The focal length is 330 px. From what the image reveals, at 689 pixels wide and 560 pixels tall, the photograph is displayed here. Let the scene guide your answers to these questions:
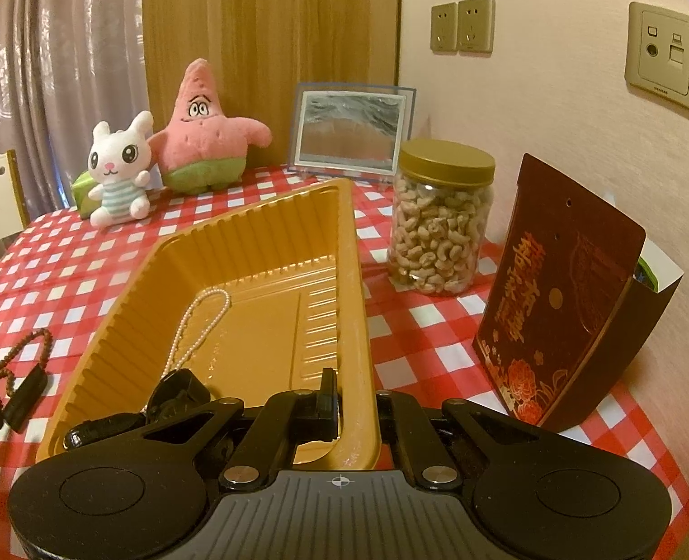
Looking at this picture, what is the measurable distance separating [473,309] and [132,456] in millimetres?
311

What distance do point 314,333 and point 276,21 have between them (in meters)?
0.590

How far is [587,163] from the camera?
0.252 m

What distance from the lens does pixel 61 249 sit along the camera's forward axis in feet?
1.372

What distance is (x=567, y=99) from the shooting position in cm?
25.0

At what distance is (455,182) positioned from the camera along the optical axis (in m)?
0.269

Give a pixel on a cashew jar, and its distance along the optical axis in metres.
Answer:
(440, 223), 0.292 metres

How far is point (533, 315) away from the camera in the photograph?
18.3 cm

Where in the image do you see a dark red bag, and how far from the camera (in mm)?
[562, 290], 156 mm

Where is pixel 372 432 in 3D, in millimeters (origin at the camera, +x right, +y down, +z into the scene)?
(8, 42, 87)

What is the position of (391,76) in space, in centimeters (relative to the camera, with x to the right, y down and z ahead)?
(9.8, -42.4, 60.6)

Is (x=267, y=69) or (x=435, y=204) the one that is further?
(x=267, y=69)

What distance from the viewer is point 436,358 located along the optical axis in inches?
10.45

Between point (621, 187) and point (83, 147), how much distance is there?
1.788 metres

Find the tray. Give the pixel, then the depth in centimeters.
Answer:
[250,217], 28.0 centimeters

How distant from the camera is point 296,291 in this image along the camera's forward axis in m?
0.269

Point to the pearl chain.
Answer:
[200, 317]

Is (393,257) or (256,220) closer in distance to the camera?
(256,220)

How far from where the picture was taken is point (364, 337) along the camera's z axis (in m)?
0.121

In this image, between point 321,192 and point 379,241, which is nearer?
point 321,192

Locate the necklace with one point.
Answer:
[16, 358]

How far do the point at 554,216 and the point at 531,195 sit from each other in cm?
2.5
